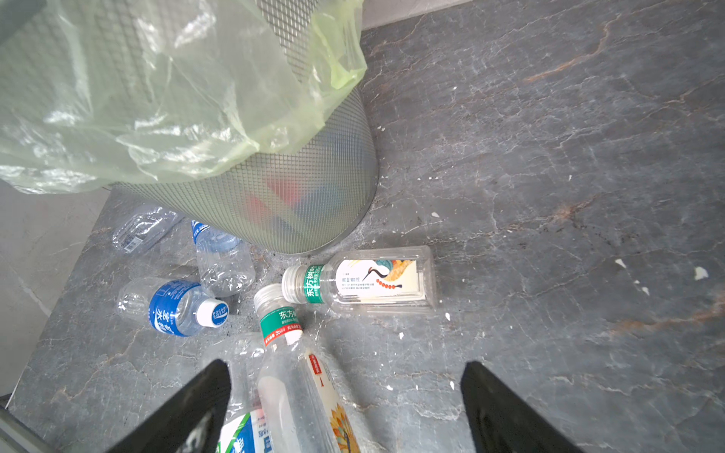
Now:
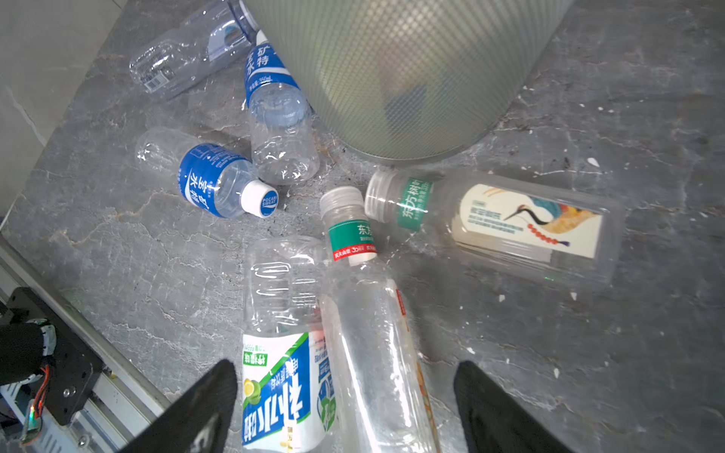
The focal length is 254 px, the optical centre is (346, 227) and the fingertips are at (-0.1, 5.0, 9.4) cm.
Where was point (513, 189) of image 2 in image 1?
[364, 257]
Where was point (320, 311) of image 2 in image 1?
[258, 391]
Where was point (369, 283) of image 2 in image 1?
[288, 356]
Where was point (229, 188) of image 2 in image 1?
[188, 312]
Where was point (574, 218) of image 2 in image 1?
[401, 267]
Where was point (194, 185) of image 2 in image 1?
[160, 318]
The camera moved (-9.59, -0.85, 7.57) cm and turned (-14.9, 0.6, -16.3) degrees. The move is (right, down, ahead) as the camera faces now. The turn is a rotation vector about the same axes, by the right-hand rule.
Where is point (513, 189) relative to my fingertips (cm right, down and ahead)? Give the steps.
Match in image 1: (364, 257)
Lens distortion: small
With the camera's turn undone = (364, 257) rotated by (14.9, -0.6, 16.3) degrees = (362, 195)
Shift in x = 362 − 513 = -151 px
Pixels from centre = 362 − 346 = 16 px
Depth = (focal length × move right − pixels from centre × move ahead) / shift = (254 × (-9.59) − 16 × 7.57) / (-151) = (-2435.86 − 121.12) / (-151) = -2556.98 / (-151) = 16.9 cm
Right of the camera = (x − centre x) × depth / focal length = (513 − 346) × 16.9 / 254 = 11.1 cm
Down from the camera = (y − centre y) × depth / focal length = (189 − 227) × 16.9 / 254 = -2.5 cm
Offset = (right, down, depth) − fingertips = (11.1, -2.5, 16.9) − (-0.1, 5.0, 9.4) = (11.2, -7.5, 7.5) cm
Between the fingers? no
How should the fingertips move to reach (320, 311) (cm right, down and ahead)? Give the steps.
Match in image 1: (258, 391)
Lens distortion: small
With the camera's turn undone = (258, 391) rotated by (14.9, -0.6, 16.3) degrees = (235, 283)
Shift in x = 235 − 320 = -85 px
Pixels from centre = 235 − 346 = -111 px
Depth = (focal length × move right − pixels from centre × move ahead) / shift = (254 × (-9.59) − (-111) × 7.57) / (-85) = (-2435.86 − (-840.27)) / (-85) = -1595.59 / (-85) = 18.8 cm
Right of the camera ≈ -1.9 cm
Down from the camera ≈ 5.9 cm
Offset = (right, down, depth) − fingertips = (-1.9, 5.9, 18.8) − (-0.1, 5.0, 9.4) = (-1.8, 0.9, 9.4) cm
Between the fingers? no
